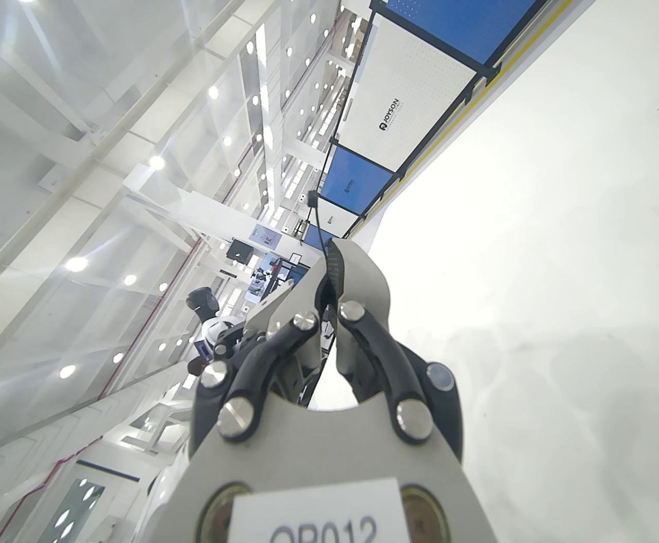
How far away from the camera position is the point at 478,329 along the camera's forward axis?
212mm

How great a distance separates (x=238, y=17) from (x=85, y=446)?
27.965 ft

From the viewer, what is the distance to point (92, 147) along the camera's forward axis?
3.309m

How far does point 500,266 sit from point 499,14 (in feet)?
7.646

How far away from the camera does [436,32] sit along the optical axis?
174.9 cm

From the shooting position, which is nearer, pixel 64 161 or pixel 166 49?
pixel 64 161

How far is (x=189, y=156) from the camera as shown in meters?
4.759

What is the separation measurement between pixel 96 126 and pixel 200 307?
3.751m

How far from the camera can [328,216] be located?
4.377m

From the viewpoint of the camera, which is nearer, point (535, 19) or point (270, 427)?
point (270, 427)

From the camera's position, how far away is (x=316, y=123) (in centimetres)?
633.5

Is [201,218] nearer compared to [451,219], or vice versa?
[451,219]

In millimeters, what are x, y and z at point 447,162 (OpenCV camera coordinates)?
(216, -182, 439)

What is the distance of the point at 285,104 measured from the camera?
20.014 feet

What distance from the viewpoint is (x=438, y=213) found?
0.384 metres

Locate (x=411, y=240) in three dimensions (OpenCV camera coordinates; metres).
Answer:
(0.149, -0.036, 0.439)

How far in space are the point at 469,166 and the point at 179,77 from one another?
5.620 metres

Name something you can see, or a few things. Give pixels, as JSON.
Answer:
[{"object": "zip tie", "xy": [312, 197]}]
